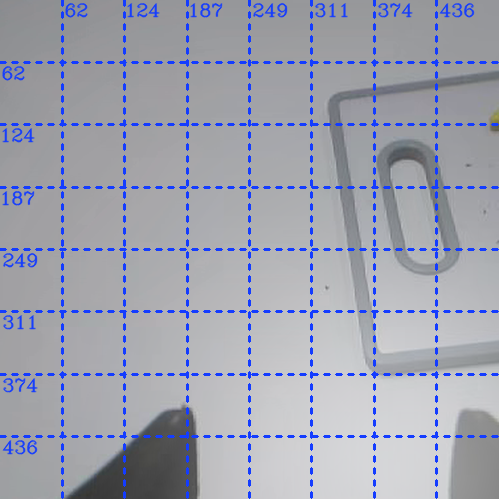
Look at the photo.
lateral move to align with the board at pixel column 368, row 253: 3.2 cm right
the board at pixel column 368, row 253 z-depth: 40.8 cm
